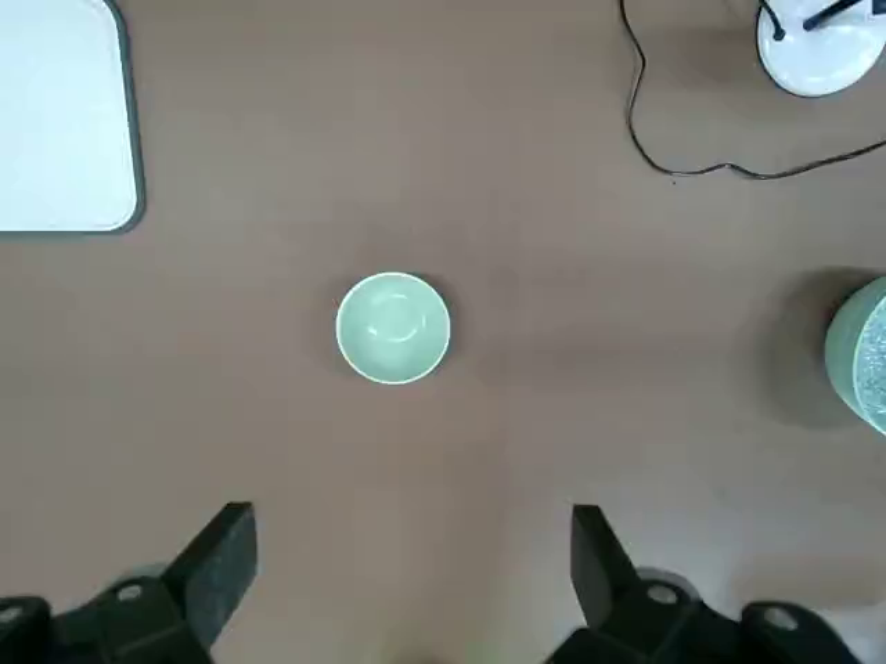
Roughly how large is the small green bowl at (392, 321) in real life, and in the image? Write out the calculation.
True size ≈ 12.2 cm
Edge pixels: (337, 328), (450, 328)
Size in the image = 450 - 337 = 113 px
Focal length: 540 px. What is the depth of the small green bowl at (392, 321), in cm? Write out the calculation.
Depth = focal length · true size / size in the image = 540 · 12.2 / 113 = 58.3 cm
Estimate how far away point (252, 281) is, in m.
0.604
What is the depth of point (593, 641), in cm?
7.8
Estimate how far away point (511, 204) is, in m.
0.599
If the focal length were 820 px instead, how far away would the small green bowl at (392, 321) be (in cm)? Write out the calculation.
Depth = focal length · true size / size in the image = 820 · 12.2 / 113 = 88.5 cm
